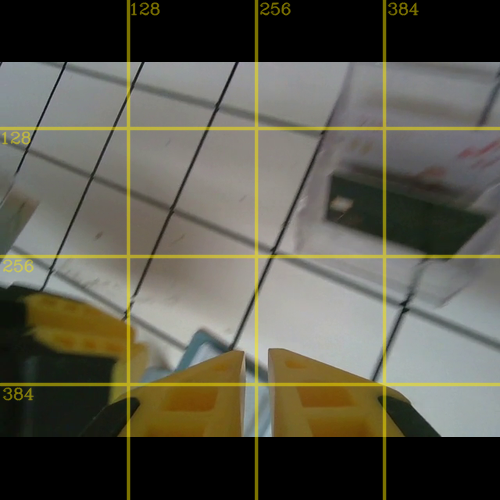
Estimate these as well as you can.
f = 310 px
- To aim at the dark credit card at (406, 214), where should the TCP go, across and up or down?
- right by 90 mm, up by 12 mm
